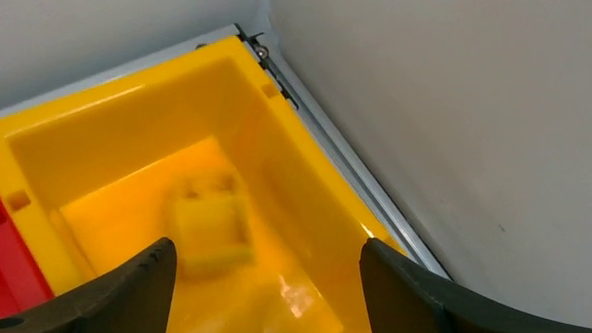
Relative to my gripper, is the yellow bin at pixel (91, 167) on the left or the right? Left
how far do I still have to push forward to be even with the yellow bin at pixel (91, 167) 59 mm
